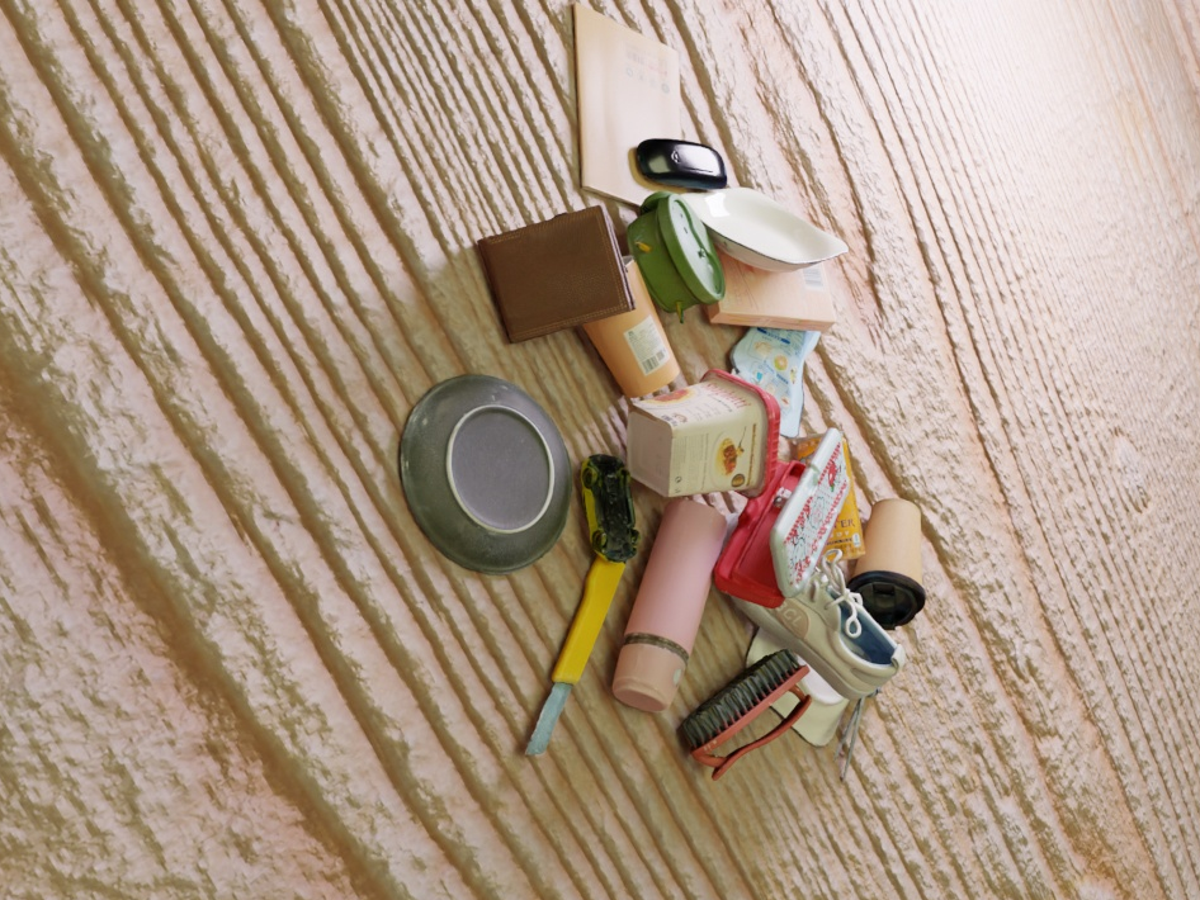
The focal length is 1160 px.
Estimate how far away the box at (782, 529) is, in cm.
115.5
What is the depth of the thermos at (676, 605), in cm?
111.4
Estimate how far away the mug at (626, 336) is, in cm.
112.9
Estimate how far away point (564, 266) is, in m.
1.040
